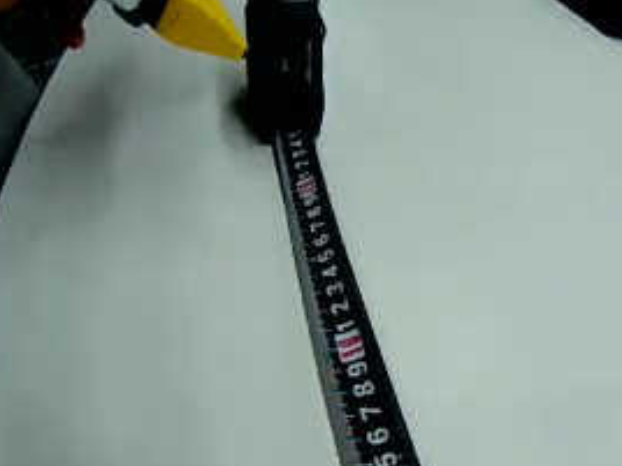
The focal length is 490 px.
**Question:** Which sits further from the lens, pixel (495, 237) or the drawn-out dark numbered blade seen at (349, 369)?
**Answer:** pixel (495, 237)

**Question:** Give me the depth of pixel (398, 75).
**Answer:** 35.5 cm

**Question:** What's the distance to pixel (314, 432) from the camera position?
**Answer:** 17.9 cm

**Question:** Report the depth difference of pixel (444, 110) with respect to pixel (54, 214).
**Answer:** 4.2 cm

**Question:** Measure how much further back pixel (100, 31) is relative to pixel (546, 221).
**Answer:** 23.7 cm

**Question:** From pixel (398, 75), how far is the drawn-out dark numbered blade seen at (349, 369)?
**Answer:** 24.7 cm

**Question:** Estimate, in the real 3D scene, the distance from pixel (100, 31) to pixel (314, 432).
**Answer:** 49.3 cm

